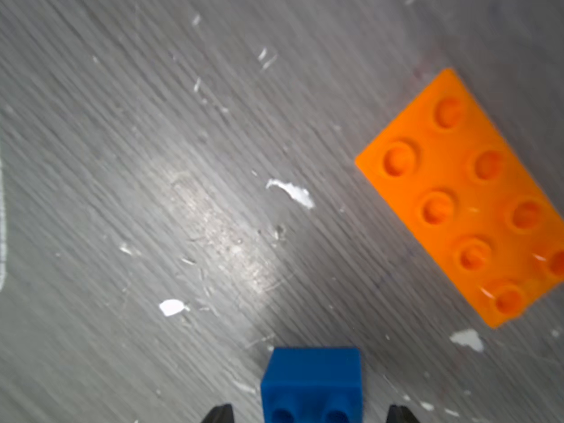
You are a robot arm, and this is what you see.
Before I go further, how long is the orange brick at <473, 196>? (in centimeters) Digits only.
5.9
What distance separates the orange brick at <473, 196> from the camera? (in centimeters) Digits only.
7.8
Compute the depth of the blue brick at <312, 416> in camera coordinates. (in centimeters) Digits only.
9.1
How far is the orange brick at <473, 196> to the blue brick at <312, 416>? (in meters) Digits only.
0.074
